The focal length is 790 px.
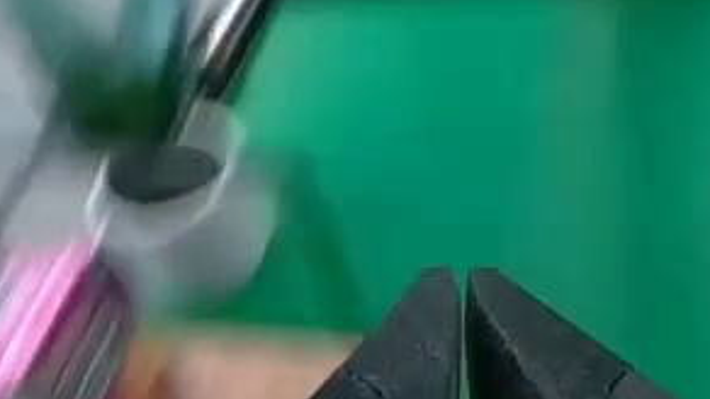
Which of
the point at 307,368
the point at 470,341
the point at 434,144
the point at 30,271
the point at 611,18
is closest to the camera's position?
the point at 470,341

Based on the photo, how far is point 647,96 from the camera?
1.824ft

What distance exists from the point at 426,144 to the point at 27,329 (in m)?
0.330

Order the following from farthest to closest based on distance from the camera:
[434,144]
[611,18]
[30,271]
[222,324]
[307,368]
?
[611,18] → [434,144] → [222,324] → [307,368] → [30,271]

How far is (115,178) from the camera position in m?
0.483

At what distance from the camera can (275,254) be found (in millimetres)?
528

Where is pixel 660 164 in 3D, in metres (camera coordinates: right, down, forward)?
(0.202, -0.024, 0.510)

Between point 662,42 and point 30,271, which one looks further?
point 662,42

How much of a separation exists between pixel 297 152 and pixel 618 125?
9.21 inches

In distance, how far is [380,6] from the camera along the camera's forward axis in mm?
706

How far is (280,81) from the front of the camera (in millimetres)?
661

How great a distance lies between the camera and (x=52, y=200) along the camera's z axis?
1.913 m

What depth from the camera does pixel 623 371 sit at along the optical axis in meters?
0.074

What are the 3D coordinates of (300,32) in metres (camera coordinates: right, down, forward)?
(-0.049, -0.151, 0.707)

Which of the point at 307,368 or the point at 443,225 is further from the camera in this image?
the point at 443,225

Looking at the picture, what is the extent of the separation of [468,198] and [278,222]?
0.131m

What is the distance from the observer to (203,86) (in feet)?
2.160

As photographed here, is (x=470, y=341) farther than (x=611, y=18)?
No

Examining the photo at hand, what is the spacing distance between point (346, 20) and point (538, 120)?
222mm

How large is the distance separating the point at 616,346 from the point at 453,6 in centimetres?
36.2

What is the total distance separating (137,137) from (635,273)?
0.965 feet

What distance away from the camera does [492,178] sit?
533mm

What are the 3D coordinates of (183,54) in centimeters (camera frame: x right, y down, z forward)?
(-9.6, -8.2, 44.6)
